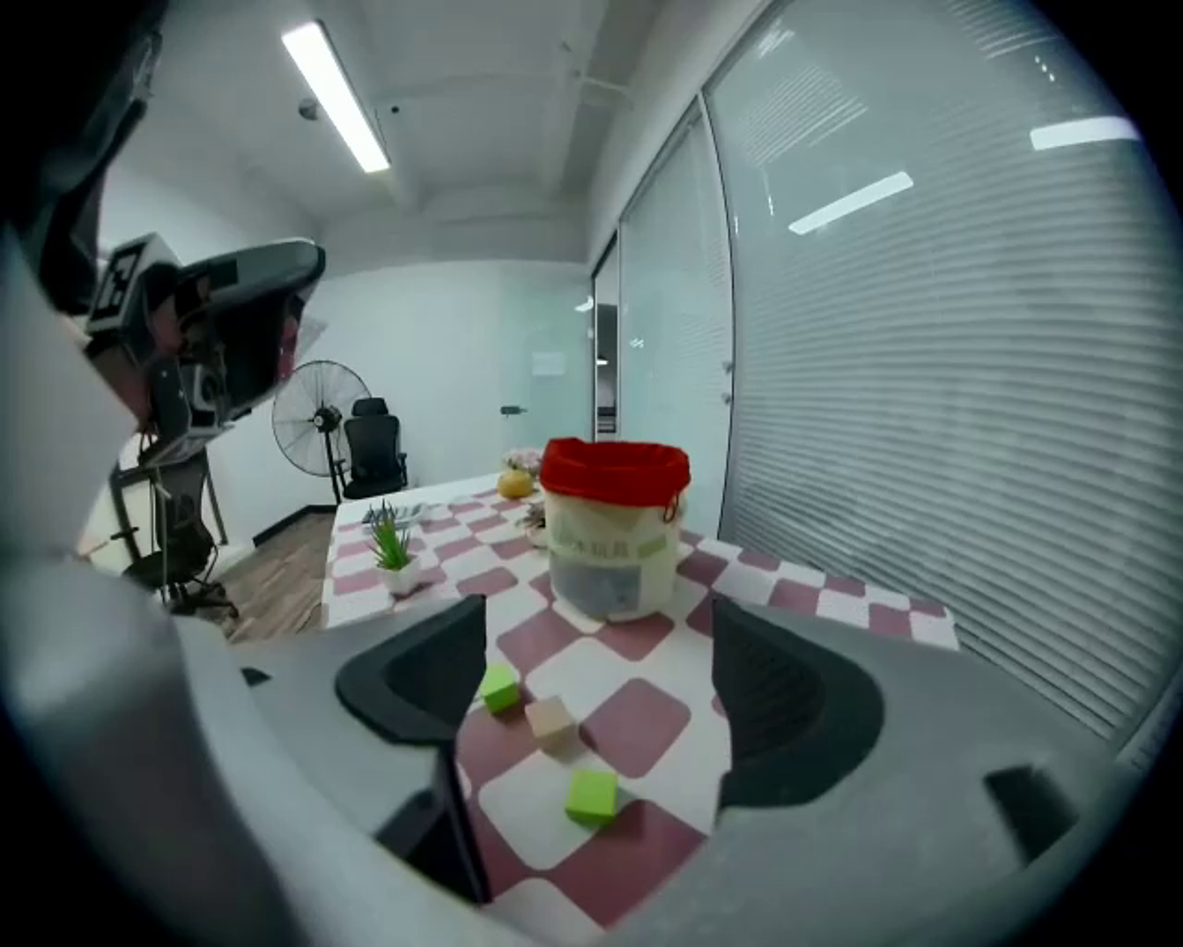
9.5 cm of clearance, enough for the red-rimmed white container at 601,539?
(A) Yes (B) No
B

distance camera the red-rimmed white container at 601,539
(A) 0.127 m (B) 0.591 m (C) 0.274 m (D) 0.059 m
C

